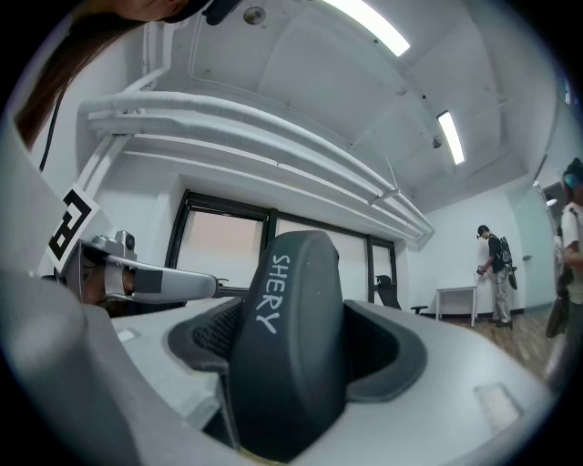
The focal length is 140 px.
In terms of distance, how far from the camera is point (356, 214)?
70.67 inches

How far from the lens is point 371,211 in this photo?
6.181 ft

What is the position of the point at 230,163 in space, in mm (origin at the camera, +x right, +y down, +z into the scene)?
(-572, -644, 1132)

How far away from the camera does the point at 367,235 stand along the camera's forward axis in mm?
2250

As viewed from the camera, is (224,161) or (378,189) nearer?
(224,161)

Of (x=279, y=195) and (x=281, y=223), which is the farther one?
(x=281, y=223)

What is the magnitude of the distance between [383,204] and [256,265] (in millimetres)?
1784

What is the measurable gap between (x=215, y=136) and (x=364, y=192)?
155.5cm

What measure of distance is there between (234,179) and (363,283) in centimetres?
229.9

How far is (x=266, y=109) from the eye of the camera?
145.5 centimetres

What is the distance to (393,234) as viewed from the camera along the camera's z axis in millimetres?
2243

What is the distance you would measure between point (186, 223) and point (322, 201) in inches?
57.38

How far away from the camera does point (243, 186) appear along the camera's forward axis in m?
1.144

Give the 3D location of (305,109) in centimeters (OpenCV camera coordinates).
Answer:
(18.3, -179.2, 160.3)

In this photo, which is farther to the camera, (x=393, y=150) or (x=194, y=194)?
(x=393, y=150)

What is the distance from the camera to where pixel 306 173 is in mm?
1331

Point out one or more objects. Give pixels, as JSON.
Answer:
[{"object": "case", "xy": [290, 337]}]

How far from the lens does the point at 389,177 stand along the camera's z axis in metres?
2.557
